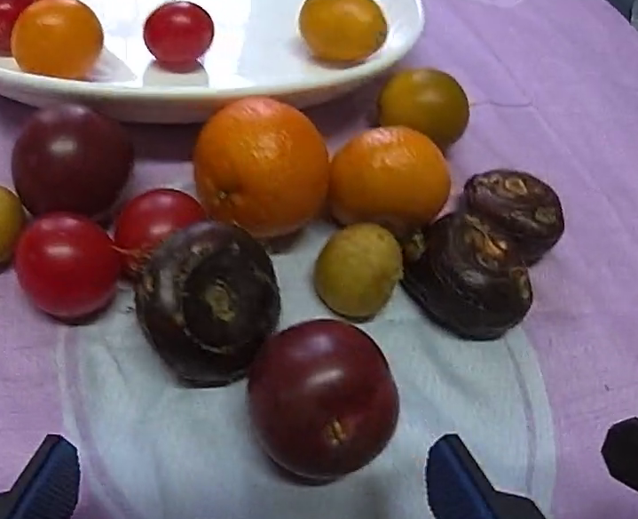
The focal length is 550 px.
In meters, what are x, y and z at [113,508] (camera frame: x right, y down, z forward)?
(-0.050, 0.062, 0.119)

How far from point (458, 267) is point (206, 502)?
0.339 feet

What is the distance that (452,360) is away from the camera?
17.4 cm

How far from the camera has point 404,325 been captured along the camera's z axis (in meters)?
0.18

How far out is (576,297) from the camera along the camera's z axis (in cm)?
20.8

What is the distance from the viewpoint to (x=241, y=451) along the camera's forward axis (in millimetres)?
137

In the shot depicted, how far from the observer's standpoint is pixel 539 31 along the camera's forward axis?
1.210 ft

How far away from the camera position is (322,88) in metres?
0.19

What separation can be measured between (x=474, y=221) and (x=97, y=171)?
0.408 feet

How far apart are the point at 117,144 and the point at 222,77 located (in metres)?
0.08

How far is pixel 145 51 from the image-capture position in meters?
0.23

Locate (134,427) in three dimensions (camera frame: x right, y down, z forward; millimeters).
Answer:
(-48, 44, 133)

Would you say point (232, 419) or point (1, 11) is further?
point (1, 11)

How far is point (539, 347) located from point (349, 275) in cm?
8.0

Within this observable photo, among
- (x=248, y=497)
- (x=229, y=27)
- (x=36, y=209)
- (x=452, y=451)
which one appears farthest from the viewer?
(x=229, y=27)

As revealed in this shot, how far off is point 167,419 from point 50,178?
79mm

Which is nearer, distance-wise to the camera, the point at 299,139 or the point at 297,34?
the point at 299,139

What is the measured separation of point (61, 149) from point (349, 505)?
131 millimetres

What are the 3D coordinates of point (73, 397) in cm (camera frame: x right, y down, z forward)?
(-6.6, 3.7, 13.4)

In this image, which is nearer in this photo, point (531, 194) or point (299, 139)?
point (299, 139)

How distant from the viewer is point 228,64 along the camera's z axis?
23.4 centimetres

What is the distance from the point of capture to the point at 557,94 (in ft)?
1.03

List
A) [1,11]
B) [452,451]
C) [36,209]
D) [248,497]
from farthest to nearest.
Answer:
[1,11]
[36,209]
[248,497]
[452,451]
